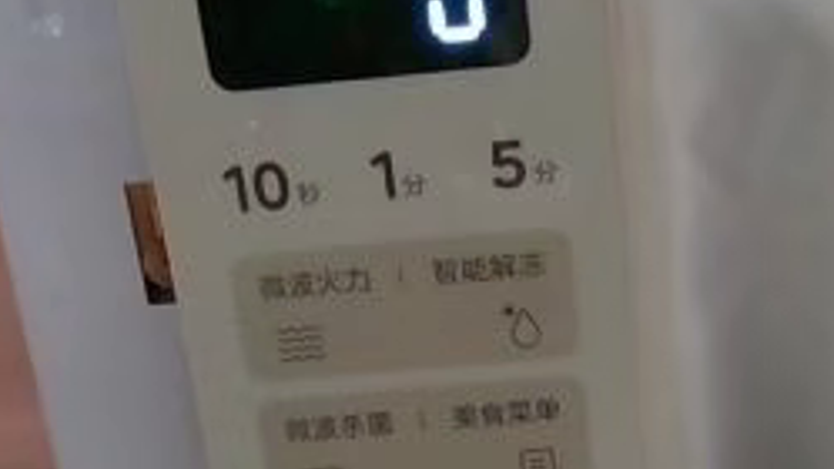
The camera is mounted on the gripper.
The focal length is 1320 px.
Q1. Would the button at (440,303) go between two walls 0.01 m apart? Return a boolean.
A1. false

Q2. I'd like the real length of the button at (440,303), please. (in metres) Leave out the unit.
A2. 0.057

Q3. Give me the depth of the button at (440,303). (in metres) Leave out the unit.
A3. 0.227

